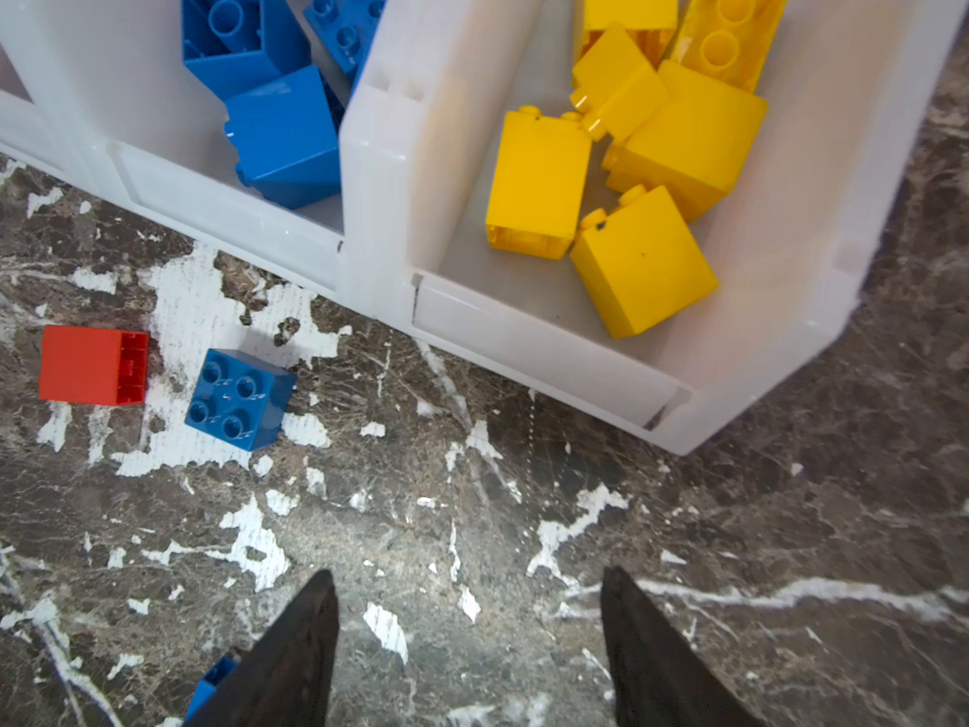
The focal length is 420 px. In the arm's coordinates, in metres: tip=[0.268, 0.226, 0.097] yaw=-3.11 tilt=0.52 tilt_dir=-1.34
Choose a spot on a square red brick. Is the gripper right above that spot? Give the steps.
Square red brick: pixel (91, 366)
Where the gripper would land: (486, 488)
Gap right in the image ≈ -0.174 m
Gap up in the image ≈ 0.050 m
Image right, in the arm's axes = (cos(yaw), sin(yaw)) = (cos(-3.11), sin(-3.11)) = (-1.000, -0.032)
Image up, in the arm's axes = (-sin(yaw), cos(yaw)) = (0.032, -1.000)
Move = gap right × image right + gap up × image up = -0.174 × (-1.000, -0.032) + 0.050 × (0.032, -1.000) = (0.176, -0.044) m
Target = tip + move = (0.268, 0.226) + (0.176, -0.044) = (0.444, 0.182) m
Distance to move = √(0.176² + (-0.044)²) = 0.181 m
Lined up (within 0.02 m)? 0.181 ≥ 0.02, so no
